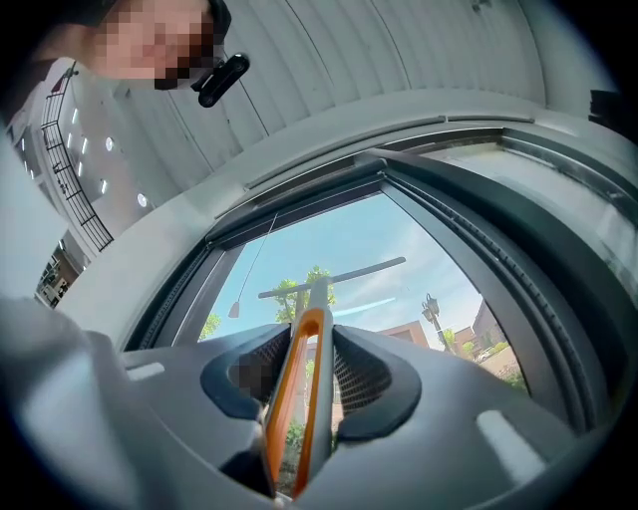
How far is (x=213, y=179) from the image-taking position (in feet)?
2.65

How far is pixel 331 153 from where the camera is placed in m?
1.01

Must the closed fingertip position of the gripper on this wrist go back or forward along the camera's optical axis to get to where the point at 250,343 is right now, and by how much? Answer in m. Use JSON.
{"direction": "back", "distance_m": 0.034}

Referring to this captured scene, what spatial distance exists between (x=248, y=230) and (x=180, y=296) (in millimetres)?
356

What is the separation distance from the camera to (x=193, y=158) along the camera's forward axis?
1.19 m

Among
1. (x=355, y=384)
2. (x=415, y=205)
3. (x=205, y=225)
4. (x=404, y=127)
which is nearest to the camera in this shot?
(x=355, y=384)

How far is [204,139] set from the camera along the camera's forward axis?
3.595 ft

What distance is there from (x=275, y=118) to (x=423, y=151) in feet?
4.28

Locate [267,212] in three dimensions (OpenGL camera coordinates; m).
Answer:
(-0.180, 0.144, -0.536)

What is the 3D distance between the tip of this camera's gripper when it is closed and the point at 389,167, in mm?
521

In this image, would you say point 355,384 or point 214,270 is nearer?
point 355,384

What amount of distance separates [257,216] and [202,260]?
0.31m

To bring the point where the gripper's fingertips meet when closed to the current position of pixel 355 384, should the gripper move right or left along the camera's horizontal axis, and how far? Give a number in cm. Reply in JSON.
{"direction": "right", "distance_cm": 3.1}

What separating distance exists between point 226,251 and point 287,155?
0.88 m

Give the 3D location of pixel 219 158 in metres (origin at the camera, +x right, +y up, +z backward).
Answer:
(-0.985, 0.947, -1.240)

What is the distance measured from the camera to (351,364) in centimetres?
8.0

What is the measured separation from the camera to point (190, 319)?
0.42 meters

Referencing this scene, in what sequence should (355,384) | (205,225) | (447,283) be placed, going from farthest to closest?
(205,225)
(447,283)
(355,384)

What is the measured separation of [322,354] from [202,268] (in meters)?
0.66

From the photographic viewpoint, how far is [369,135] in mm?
924

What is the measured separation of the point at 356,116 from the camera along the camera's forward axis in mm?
899

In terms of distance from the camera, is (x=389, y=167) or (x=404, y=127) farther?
(x=404, y=127)

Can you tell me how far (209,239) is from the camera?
0.62 metres

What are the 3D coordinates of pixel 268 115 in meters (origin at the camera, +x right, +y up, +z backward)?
(-0.425, 1.226, -1.039)

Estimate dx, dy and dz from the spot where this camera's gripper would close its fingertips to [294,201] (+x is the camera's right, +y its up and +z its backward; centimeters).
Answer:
(-6.9, 22.8, -40.5)

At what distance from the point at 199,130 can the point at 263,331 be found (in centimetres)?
193.6

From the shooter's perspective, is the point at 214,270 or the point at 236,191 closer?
the point at 214,270
